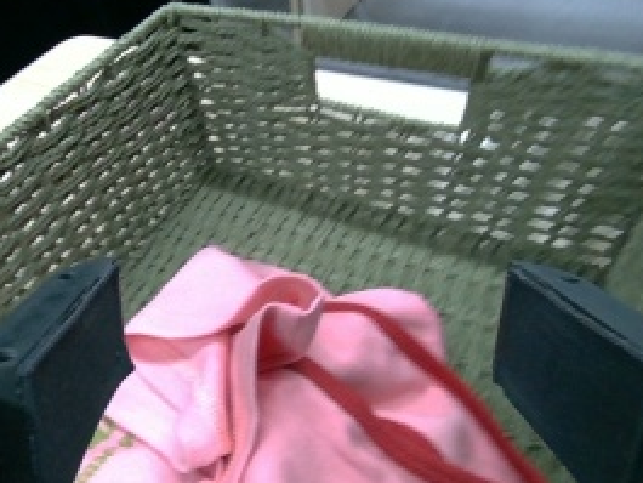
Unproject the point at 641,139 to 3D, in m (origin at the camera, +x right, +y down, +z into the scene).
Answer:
(0.133, -0.043, 0.238)

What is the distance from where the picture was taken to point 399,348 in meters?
0.235

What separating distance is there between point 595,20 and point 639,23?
118 mm

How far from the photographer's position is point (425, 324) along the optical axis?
0.822 ft

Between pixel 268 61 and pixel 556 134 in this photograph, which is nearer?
pixel 556 134

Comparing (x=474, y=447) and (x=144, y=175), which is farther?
(x=144, y=175)

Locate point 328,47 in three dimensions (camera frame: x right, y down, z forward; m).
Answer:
(0.003, -0.096, 0.266)

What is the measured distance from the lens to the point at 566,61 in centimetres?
22.8

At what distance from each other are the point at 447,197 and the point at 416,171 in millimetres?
23

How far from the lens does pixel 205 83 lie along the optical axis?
1.033ft

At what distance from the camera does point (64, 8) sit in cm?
115.1

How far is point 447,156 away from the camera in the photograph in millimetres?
285

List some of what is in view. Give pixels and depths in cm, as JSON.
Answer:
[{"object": "cut-out handle", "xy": [396, 88], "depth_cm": 43.2}, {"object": "basket", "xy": [234, 122], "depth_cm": 32.8}, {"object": "cloth", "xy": [331, 438], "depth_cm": 18.3}]

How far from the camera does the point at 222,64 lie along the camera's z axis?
30.0 centimetres

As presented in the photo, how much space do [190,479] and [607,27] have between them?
6.366 feet

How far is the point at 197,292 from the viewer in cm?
23.6

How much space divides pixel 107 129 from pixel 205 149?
0.088 m

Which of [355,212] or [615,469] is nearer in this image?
[615,469]
